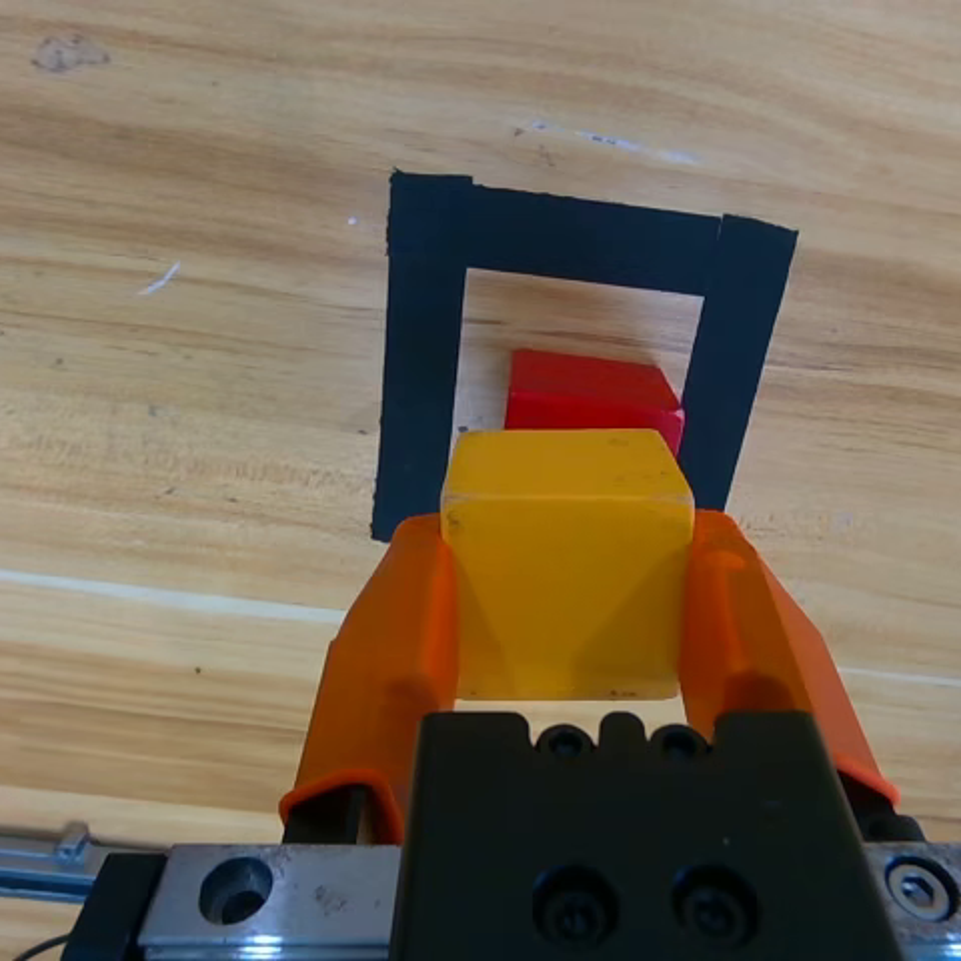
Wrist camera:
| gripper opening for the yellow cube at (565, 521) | 4 cm. |
